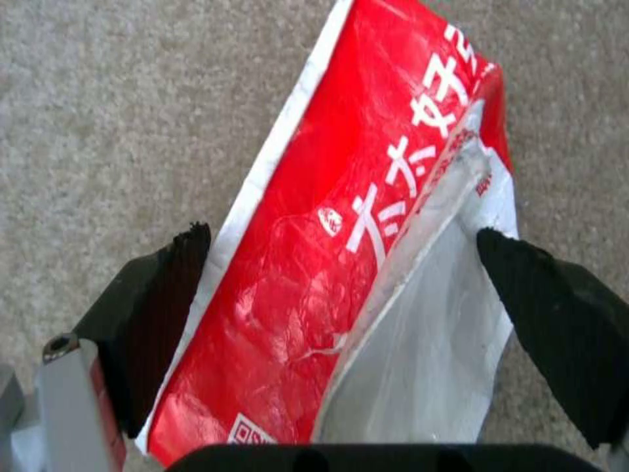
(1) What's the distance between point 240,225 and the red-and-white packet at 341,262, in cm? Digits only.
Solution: 4.3
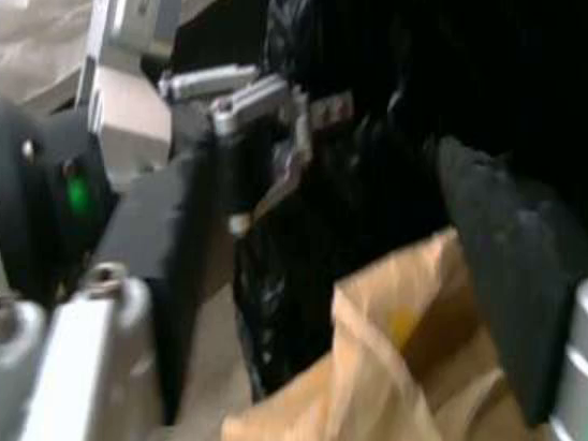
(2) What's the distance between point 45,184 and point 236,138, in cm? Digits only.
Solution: 8.1
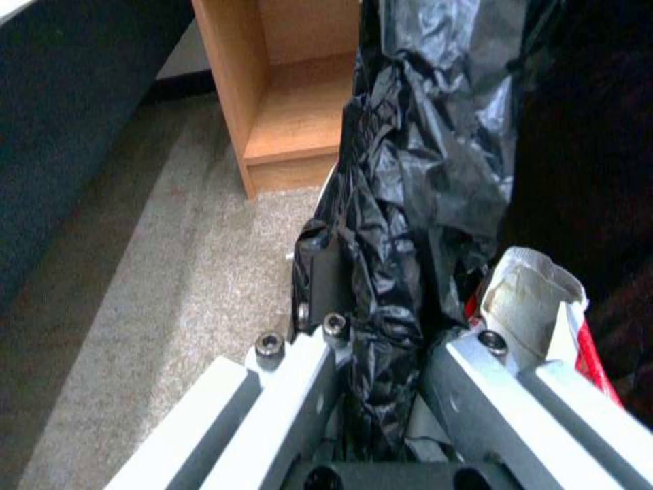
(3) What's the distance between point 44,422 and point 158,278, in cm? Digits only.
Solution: 21.2
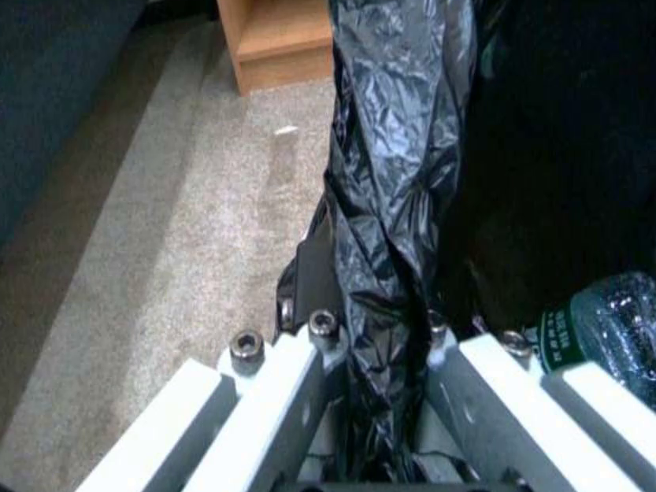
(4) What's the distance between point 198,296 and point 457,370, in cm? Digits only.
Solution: 51.6
